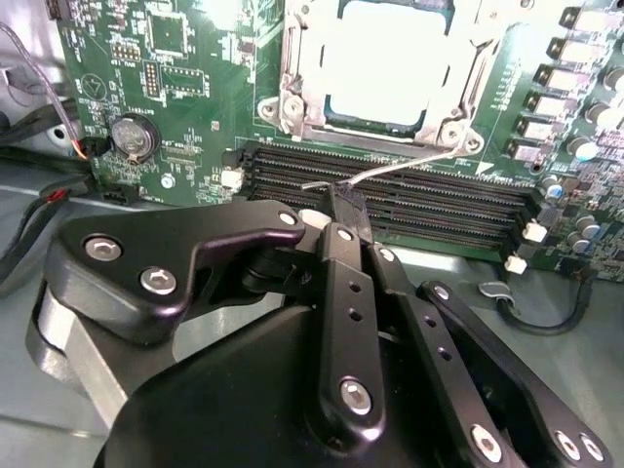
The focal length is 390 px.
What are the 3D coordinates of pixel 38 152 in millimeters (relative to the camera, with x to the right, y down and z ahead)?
(-163, -47, 228)

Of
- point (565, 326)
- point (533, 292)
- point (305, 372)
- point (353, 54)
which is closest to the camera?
point (305, 372)

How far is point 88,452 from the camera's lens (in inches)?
4.52

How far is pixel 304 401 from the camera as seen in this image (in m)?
0.066

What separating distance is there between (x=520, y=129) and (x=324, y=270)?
0.399 feet

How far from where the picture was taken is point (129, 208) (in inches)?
8.41

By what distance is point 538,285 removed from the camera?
202mm

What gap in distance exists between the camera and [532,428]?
0.079 m

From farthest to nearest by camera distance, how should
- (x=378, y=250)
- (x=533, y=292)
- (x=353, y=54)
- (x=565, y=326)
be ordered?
(x=533, y=292) > (x=565, y=326) > (x=353, y=54) > (x=378, y=250)

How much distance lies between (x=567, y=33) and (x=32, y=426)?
0.229 m

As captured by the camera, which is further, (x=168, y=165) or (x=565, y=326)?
(x=168, y=165)

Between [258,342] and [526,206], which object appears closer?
[258,342]

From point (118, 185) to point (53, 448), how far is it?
136 mm

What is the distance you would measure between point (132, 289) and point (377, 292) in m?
0.063

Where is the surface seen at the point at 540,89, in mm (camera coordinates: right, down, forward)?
(93, -58, 155)

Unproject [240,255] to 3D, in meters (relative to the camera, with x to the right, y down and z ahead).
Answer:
(-0.019, 0.007, 0.106)

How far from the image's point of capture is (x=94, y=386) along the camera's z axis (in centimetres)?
6.8

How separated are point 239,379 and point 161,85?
0.509 feet

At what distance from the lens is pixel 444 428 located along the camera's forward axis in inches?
2.65

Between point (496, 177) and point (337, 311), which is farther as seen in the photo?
point (496, 177)

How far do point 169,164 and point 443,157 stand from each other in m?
0.136

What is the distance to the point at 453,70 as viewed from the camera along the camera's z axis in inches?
5.95

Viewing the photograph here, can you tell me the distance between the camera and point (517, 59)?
0.495 ft
